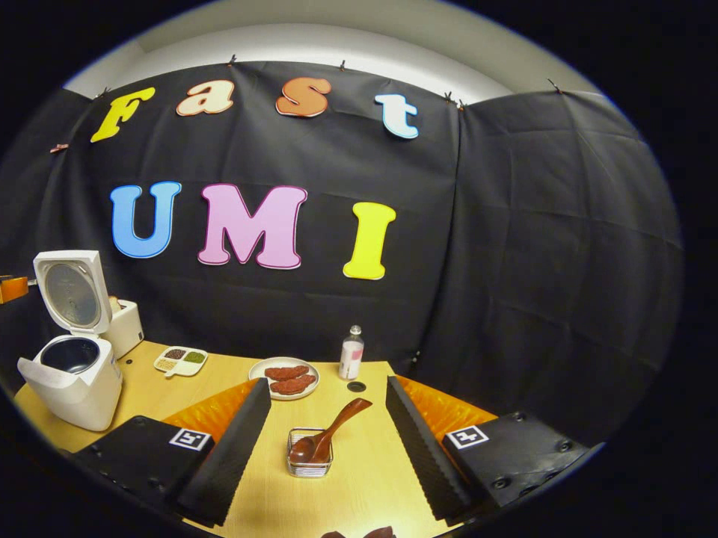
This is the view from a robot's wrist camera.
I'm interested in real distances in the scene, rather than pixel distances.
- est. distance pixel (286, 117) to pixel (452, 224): 82.0 cm
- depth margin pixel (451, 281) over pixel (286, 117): 25.7 cm
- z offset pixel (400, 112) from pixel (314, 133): 13.1 cm
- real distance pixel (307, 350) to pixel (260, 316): 22.3 cm
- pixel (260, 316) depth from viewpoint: 74.2 cm
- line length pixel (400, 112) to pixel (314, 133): 45.3 cm
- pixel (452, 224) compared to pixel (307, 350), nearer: pixel (307, 350)
